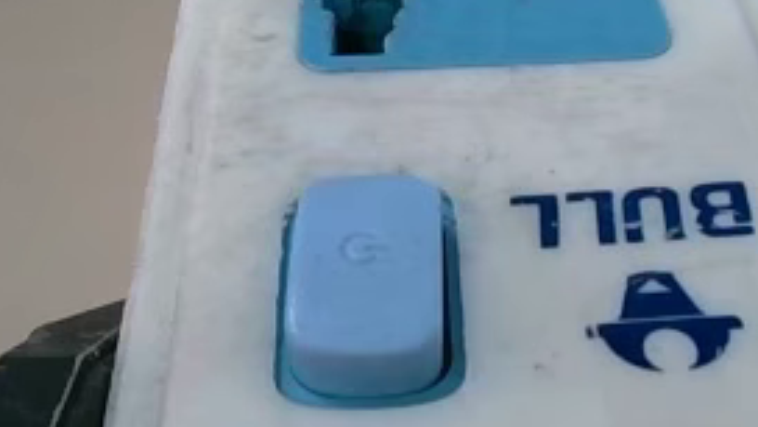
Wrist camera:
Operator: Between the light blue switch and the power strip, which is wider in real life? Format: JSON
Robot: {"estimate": "power strip"}
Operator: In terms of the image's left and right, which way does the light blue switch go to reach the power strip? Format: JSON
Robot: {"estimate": "right"}
